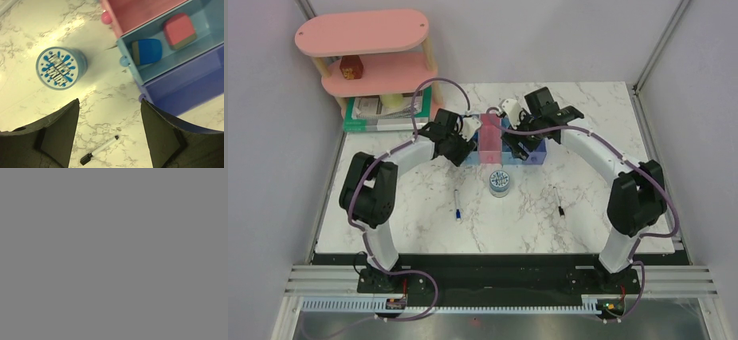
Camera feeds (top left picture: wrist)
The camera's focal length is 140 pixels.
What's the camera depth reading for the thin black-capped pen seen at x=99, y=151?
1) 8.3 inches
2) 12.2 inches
2) 12.2 inches
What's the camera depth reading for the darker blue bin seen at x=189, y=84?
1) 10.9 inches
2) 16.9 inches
1) 10.9 inches
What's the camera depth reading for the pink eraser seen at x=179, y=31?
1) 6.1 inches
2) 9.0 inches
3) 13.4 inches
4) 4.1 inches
2) 9.0 inches
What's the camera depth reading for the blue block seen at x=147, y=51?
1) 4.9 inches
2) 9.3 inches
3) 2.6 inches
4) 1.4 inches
2) 9.3 inches
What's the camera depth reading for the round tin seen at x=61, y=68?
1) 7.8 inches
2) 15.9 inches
1) 7.8 inches
